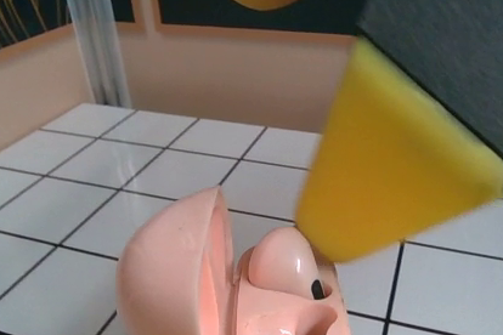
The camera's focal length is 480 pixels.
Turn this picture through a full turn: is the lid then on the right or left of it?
left
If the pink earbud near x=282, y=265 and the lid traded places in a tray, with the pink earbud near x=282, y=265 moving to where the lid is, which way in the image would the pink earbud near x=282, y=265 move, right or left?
left
